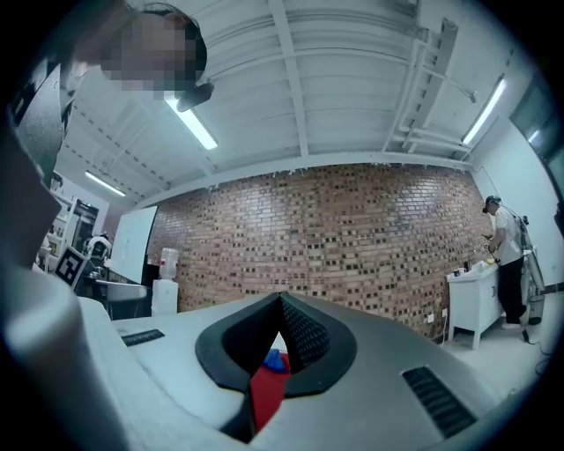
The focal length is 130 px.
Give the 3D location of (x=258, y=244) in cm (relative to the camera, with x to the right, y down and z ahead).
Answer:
(-30.5, 28.3, 180.8)

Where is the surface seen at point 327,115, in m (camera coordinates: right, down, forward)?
(0.729, -1.693, 1.679)

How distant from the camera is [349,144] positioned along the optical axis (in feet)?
7.073

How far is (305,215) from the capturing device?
1.799m

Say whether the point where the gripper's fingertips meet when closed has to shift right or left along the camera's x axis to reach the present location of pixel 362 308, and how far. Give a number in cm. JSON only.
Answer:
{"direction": "right", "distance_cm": 95.6}

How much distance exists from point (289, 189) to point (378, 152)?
1789 mm

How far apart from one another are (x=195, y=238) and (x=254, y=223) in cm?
116.4

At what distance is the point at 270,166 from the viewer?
2283 mm

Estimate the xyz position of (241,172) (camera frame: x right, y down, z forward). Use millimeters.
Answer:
(-761, -995, 2401)

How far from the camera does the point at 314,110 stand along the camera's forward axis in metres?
1.613

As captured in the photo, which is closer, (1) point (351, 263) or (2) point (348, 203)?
(1) point (351, 263)

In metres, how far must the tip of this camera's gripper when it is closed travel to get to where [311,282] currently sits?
1.566

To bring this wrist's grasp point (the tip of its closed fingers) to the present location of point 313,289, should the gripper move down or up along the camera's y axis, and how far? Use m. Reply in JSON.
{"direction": "down", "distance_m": 0.719}

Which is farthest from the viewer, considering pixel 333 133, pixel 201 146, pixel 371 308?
pixel 201 146

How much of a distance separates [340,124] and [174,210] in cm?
371.8

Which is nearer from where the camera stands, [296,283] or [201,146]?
[296,283]

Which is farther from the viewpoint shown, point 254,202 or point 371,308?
point 254,202

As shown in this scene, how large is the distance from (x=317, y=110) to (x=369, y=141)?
3.963ft

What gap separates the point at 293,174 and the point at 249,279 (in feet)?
5.655

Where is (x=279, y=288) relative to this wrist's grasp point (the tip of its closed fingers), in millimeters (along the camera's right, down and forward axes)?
(-5, 740, 1432)

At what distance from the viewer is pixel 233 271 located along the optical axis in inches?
68.77

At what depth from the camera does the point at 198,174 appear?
2885 millimetres

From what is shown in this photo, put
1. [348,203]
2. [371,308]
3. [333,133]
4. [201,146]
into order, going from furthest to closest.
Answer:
1. [201,146]
2. [333,133]
3. [348,203]
4. [371,308]

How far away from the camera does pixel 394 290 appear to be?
1.213 metres

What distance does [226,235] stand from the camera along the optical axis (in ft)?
6.492

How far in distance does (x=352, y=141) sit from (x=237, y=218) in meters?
2.491

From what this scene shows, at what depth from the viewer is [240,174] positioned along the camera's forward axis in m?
2.379
